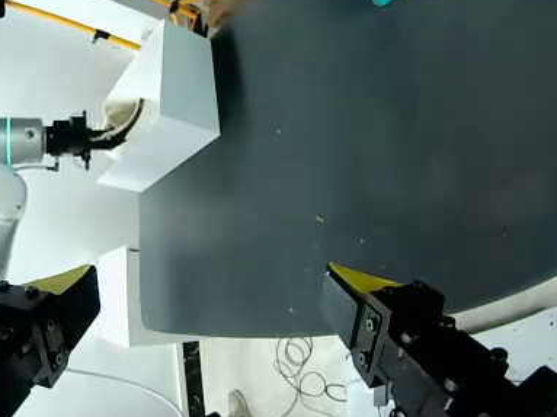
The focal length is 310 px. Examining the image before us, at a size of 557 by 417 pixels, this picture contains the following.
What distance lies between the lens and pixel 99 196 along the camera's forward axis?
148.4 cm

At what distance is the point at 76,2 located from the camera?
1.425m

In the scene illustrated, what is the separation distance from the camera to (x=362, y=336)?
0.088m

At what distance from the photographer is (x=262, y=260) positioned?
48.3 centimetres

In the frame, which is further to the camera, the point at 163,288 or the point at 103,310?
the point at 103,310

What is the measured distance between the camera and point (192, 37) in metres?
0.630

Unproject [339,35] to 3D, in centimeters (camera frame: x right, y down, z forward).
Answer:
(10.8, -26.3, 42.3)

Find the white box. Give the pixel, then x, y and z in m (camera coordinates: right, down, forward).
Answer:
[183, 109], at (-0.178, -0.189, 0.546)

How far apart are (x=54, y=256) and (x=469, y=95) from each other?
168.2 cm

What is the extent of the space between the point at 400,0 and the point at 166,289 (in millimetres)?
729

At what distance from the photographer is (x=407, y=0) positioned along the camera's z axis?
0.338 m

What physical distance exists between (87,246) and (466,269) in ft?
5.366

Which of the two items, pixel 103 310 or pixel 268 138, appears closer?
pixel 268 138

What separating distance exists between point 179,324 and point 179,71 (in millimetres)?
544

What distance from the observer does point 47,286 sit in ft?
0.244

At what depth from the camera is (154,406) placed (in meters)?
1.459

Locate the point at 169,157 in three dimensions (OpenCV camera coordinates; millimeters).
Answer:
(-244, -113, 653)
